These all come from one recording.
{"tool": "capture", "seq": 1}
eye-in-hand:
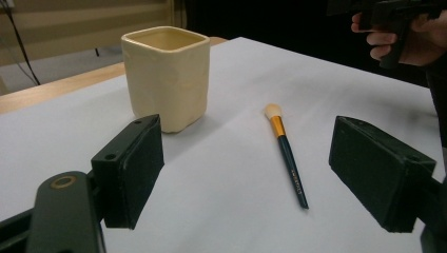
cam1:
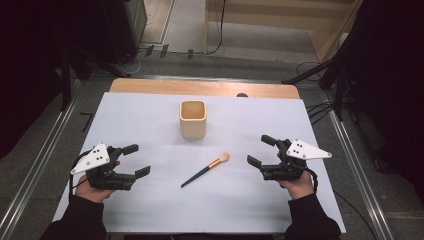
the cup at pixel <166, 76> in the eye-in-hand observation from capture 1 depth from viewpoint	24.4 cm
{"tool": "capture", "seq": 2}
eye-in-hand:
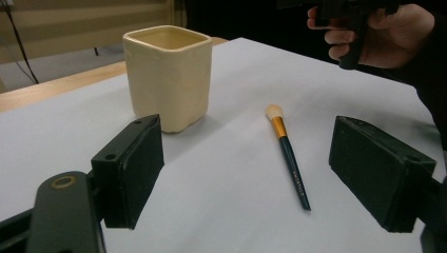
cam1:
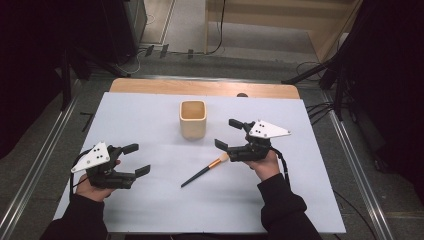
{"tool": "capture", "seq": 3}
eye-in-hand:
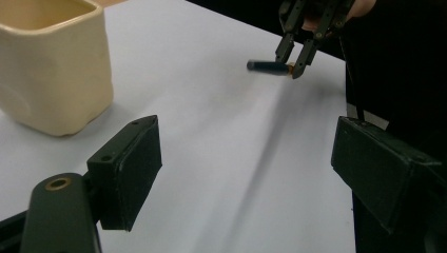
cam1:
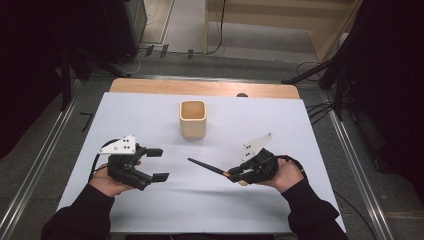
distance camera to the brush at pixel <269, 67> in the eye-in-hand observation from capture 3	23.0 cm
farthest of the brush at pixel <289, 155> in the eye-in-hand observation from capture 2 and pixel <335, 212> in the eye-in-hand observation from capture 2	The brush at pixel <289, 155> in the eye-in-hand observation from capture 2
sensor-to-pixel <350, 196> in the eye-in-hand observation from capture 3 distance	26.3 cm
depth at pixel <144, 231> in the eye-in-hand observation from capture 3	18.8 cm
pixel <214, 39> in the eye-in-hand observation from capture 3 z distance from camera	45.5 cm
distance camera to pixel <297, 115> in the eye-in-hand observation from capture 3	34.6 cm
